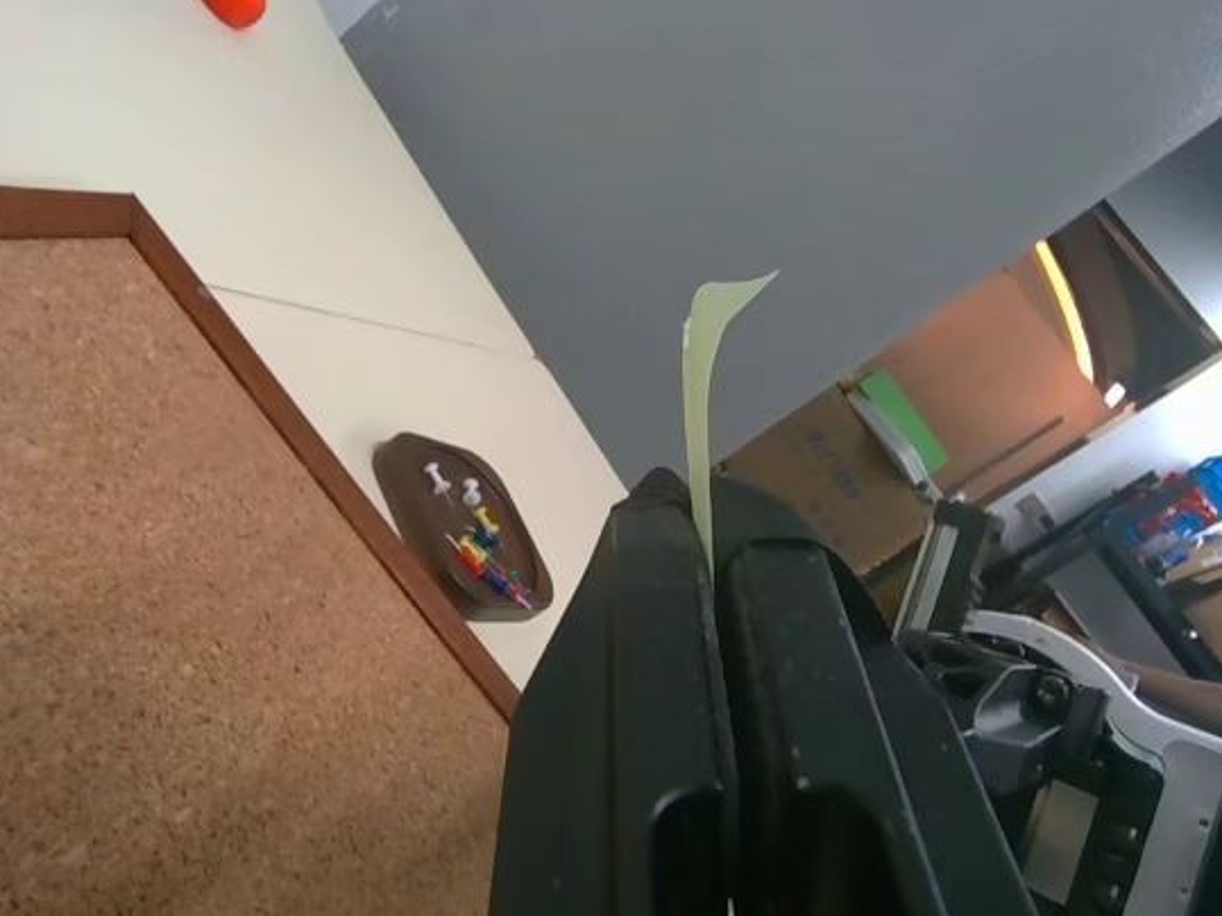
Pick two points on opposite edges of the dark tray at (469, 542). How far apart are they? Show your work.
Actual size ≈ 9.2 cm
Edges: (410, 433), (512, 620)
Size in the image = √((512 - 410)² + (620 - 433)²) = 213 px
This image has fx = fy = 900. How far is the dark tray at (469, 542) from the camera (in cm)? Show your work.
Depth = focal length · actual size / size in the image = 900 · 9.2 / 213 = 38.9 cm
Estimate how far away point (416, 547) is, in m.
0.352
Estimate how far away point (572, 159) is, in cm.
81.8
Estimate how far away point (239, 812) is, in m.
0.199
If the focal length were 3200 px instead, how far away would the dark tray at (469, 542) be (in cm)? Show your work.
Depth = focal length · actual size / size in the image = 3200 · 9.2 / 213 = 138.2 cm
